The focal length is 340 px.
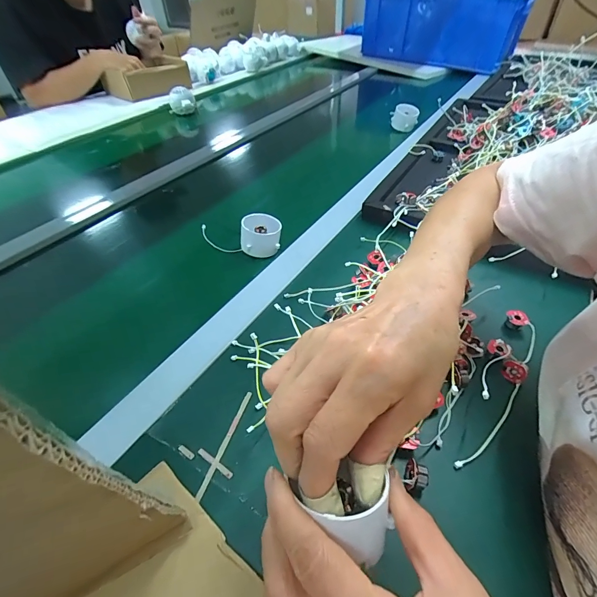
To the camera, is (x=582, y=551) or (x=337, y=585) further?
(x=582, y=551)

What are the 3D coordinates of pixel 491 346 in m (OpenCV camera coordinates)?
(0.182, 0.045, 0.320)

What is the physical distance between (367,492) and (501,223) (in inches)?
8.94

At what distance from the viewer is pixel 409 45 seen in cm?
111.7

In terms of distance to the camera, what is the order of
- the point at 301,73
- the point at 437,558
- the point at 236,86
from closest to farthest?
the point at 437,558
the point at 236,86
the point at 301,73

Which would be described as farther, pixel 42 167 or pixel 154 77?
pixel 154 77

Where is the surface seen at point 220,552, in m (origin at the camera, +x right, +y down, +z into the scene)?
(-0.049, 0.159, 0.211)

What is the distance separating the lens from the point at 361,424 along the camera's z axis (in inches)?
5.40

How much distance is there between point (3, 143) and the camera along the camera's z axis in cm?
88.2

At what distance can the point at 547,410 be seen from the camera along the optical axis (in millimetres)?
213

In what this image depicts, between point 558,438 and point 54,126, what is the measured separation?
1.249 metres

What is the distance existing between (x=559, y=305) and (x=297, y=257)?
30.7 centimetres

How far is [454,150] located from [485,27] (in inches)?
29.35

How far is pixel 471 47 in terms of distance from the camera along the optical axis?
104.4cm

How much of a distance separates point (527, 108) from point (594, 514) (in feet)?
2.069

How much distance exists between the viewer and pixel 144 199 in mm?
582

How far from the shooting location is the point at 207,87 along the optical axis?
1101 mm

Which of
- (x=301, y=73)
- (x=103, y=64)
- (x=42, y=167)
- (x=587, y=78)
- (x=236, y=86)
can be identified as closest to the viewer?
(x=42, y=167)

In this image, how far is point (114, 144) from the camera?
2.585 ft

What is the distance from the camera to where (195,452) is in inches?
10.29

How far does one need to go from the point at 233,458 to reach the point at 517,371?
9.85 inches

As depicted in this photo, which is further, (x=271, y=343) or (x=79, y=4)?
(x=79, y=4)

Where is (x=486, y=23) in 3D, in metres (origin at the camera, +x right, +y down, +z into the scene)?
(0.558, -0.817, 1.007)
